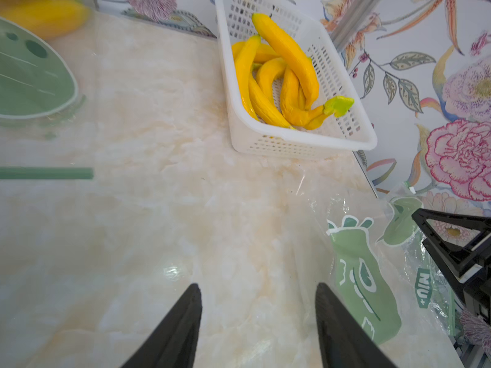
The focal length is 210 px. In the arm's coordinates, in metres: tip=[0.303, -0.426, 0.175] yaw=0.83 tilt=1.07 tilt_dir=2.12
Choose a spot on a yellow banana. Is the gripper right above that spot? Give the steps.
Yellow banana: at (280, 41)
Spot straight below the gripper: (187, 304)
Offset right in the picture: about 0.083 m
Offset up in the picture: about 0.396 m
Picture right, in the arm's axes = (cos(yaw), sin(yaw)) = (cos(0.83), sin(0.83)) = (0.675, 0.738)
Picture up, in the arm's axes = (-sin(yaw), cos(yaw)) = (-0.738, 0.675)
Move = offset right * picture right + offset up * picture up = 0.083 * (0.675, 0.738) + 0.396 * (-0.738, 0.675) = (-0.236, 0.329) m
New position = tip + move = (0.303, -0.426) + (-0.236, 0.329) = (0.067, -0.097) m
Distance to move = sqrt((-0.236)^2 + 0.329^2) = 0.405 m
Lined up (within 0.02 m)? 0.405 >= 0.02, so no
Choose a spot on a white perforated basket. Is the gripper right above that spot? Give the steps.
White perforated basket: at (305, 142)
Spot straight below the gripper: (187, 304)
Offset right in the picture: about 0.103 m
Offset up in the picture: about 0.172 m
Picture right, in the arm's axes = (cos(yaw), sin(yaw)) = (cos(0.83), sin(0.83)) = (0.675, 0.738)
Picture up, in the arm's axes = (-sin(yaw), cos(yaw)) = (-0.738, 0.675)
Move = offset right * picture right + offset up * picture up = 0.103 * (0.675, 0.738) + 0.172 * (-0.738, 0.675) = (-0.057, 0.192) m
New position = tip + move = (0.303, -0.426) + (-0.057, 0.192) = (0.246, -0.234) m
Distance to move = sqrt((-0.057)^2 + 0.192^2) = 0.200 m
Lined up (within 0.02 m)? 0.200 >= 0.02, so no
